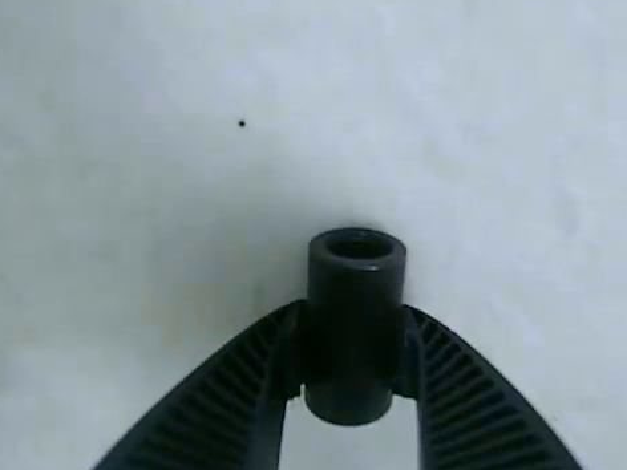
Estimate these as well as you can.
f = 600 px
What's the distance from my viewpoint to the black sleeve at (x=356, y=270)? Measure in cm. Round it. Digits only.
12
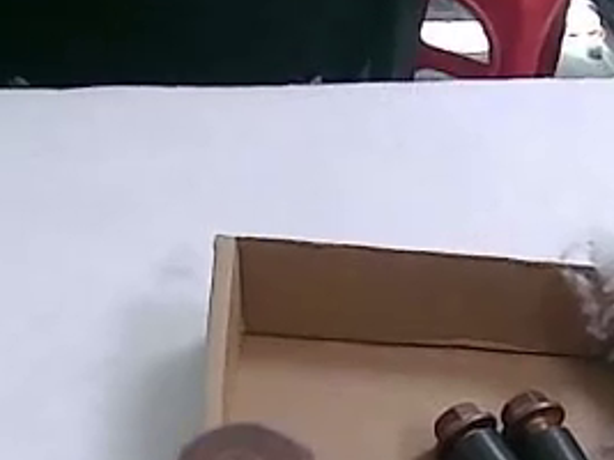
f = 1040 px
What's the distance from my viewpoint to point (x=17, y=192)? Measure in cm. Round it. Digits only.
41
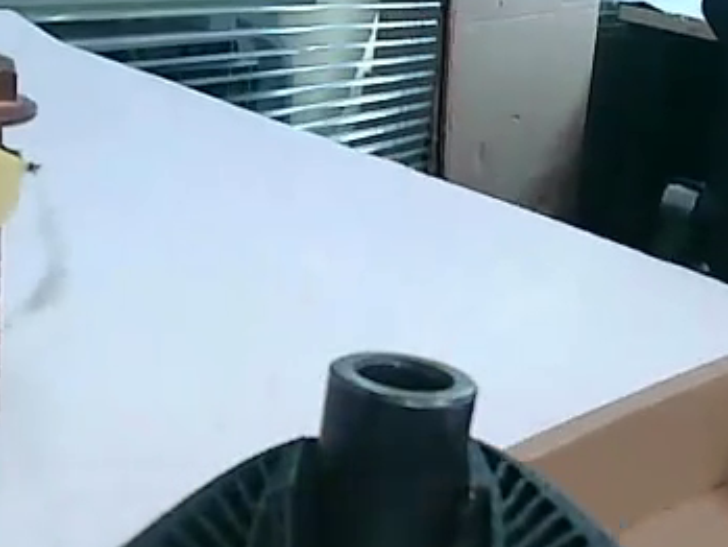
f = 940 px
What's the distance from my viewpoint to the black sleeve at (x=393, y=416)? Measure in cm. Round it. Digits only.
11
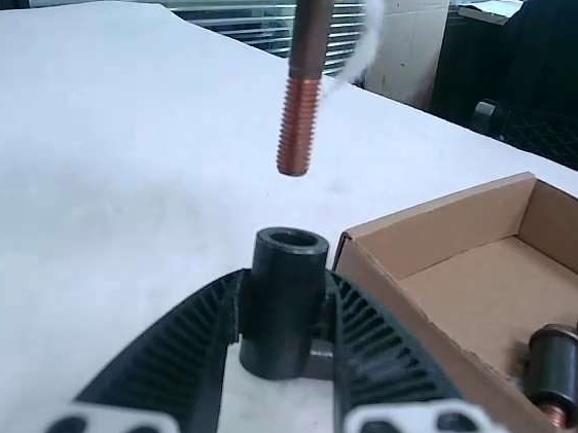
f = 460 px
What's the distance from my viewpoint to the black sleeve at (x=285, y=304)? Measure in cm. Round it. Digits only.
12
